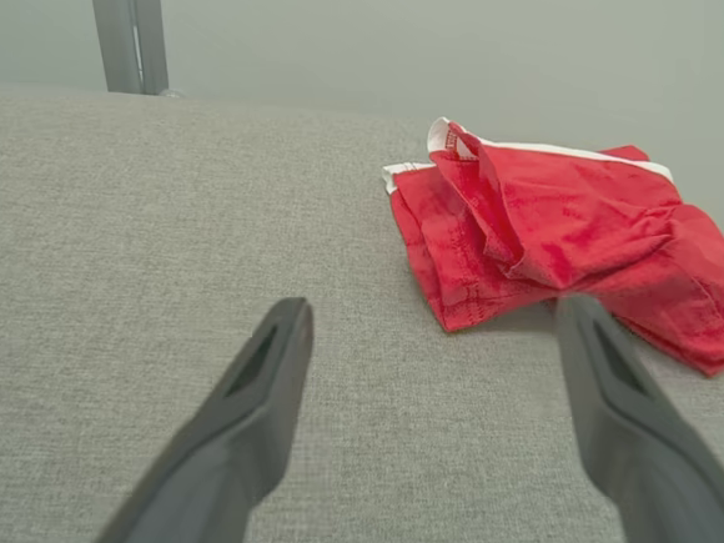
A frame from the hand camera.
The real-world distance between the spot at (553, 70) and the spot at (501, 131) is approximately 100 millimetres.
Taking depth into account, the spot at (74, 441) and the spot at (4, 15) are 647 millimetres apart.
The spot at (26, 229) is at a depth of 302 millimetres.
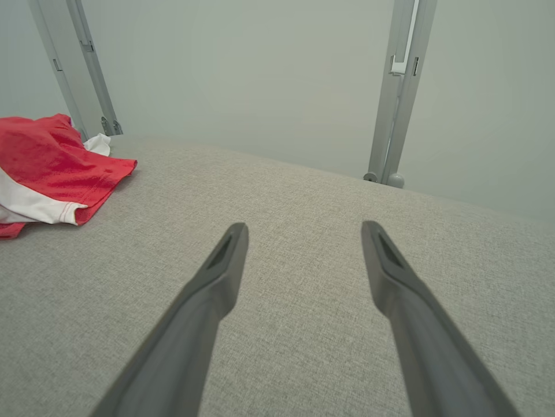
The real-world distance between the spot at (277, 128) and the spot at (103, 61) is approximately 611 millimetres.
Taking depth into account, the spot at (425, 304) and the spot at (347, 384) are 136 millimetres apart.
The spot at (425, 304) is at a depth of 71 millimetres.
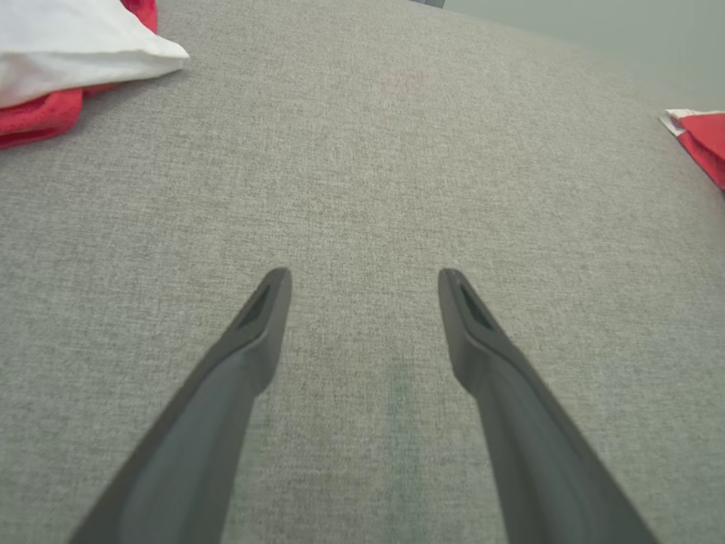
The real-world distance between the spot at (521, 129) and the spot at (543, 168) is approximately 34 millimetres.
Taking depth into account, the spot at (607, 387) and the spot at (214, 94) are 222 millimetres apart.
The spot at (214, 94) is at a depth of 180 millimetres.
